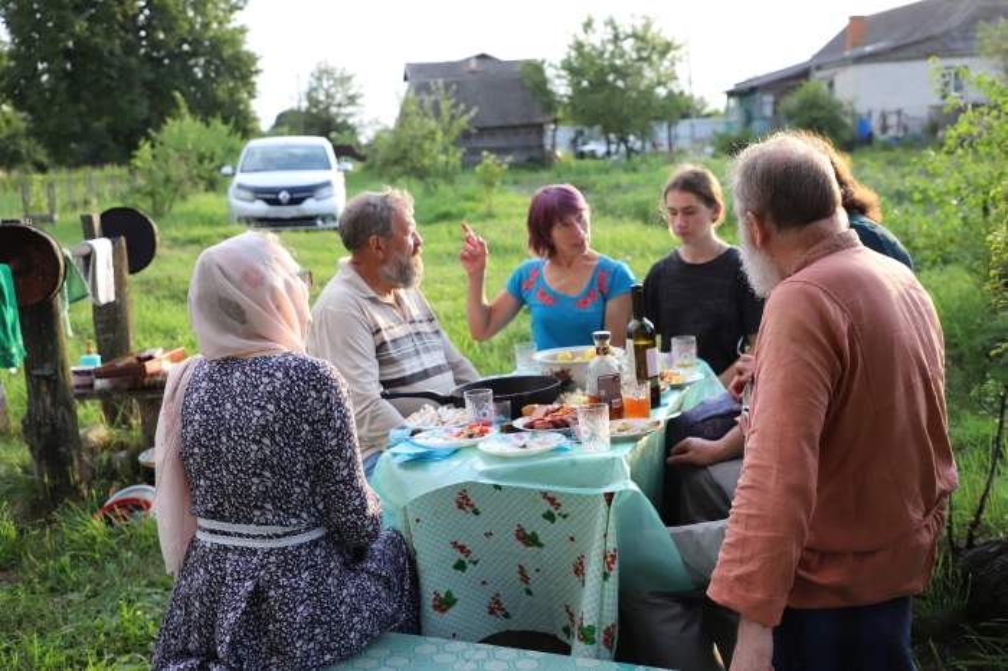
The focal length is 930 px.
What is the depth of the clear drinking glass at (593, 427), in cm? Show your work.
Endpoints: (592, 403), (595, 452)
Actual span ≈ 15.3 cm
Span in the image = sqrt((595 - 592)^2 + (452 - 403)^2) = 49 px
Distance from the camera = focal length * actual span / span in the image = 930 * 15.3 / 49 = 290.4 cm
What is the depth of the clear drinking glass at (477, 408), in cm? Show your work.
Endpoints: (482, 388), (482, 425)
Actual span ≈ 13.1 cm
Span in the image = 425 - 388 = 37 px
Distance from the camera = focal length * actual span / span in the image = 930 * 13.1 / 37 = 329.3 cm
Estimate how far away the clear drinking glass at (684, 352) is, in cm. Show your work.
Endpoints: (684, 335), (684, 369)
Actual span ≈ 15.1 cm
Span in the image = 369 - 335 = 34 px
Distance from the camera = focal length * actual span / span in the image = 930 * 15.1 / 34 = 413.0 cm
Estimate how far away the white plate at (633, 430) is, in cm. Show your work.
Endpoints: (609, 427), (661, 426)
Actual span ≈ 17.2 cm
Span in the image = sqrt((661 - 609)^2 + (427 - 426)^2) = 52 px
Distance from the camera = focal length * actual span / span in the image = 930 * 17.2 / 52 = 307.6 cm
